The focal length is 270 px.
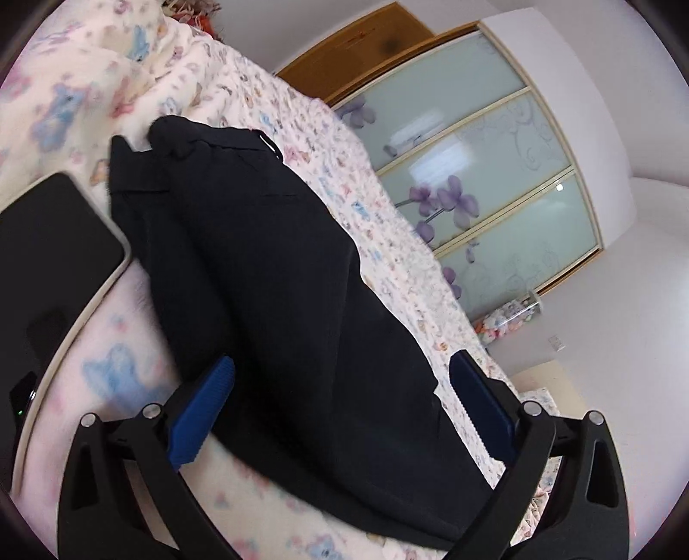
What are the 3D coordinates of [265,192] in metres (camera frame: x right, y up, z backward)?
(-0.057, 0.066, -0.181)

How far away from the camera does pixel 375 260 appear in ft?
1.631

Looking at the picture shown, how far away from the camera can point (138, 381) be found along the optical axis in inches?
3.01

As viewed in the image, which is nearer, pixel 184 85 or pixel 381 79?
pixel 184 85

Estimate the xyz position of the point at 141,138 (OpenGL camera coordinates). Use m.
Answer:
(-0.143, 0.101, -0.125)

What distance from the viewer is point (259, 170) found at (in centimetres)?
19.1

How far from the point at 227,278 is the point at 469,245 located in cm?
233.3

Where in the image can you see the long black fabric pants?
[275,275]

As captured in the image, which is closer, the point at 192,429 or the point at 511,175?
the point at 192,429

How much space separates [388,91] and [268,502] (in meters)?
2.478

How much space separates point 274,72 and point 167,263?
3.365 meters

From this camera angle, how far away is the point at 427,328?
1.888 feet

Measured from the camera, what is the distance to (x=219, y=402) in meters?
0.088

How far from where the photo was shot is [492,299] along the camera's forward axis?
87.87 inches

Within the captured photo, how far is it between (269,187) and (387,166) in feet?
6.914

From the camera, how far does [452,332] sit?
0.976 m

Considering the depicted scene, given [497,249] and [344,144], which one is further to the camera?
[497,249]

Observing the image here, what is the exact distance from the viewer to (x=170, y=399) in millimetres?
67
